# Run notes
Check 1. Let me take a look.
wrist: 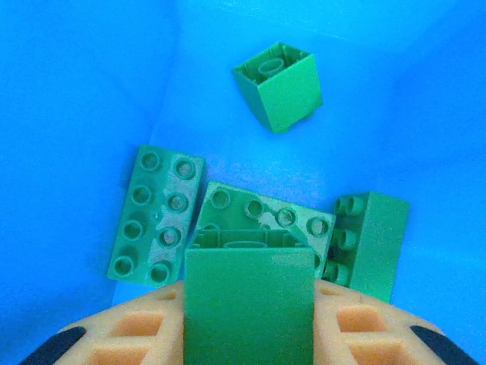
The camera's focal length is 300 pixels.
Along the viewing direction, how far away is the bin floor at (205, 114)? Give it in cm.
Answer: approx. 16 cm
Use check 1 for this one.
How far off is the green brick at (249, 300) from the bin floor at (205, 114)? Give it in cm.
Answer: approx. 11 cm
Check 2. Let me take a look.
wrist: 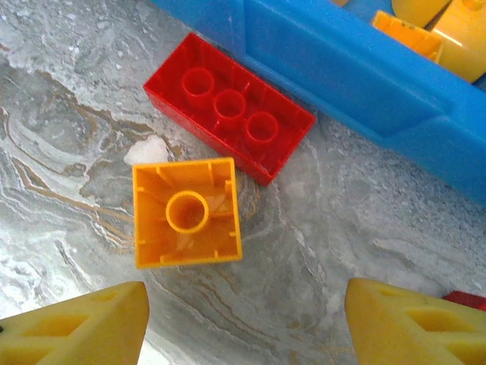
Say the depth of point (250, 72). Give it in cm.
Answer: approx. 12 cm
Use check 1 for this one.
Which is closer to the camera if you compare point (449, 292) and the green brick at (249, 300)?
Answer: the green brick at (249, 300)
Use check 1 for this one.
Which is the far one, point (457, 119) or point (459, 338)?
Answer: point (457, 119)
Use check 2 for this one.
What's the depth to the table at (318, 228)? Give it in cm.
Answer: approx. 13 cm
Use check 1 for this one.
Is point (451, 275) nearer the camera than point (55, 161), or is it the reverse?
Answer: point (55, 161)
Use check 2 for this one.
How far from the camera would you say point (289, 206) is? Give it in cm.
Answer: approx. 14 cm
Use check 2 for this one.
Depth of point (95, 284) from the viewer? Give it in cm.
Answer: approx. 12 cm
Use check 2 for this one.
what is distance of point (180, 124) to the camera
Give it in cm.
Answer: approx. 14 cm
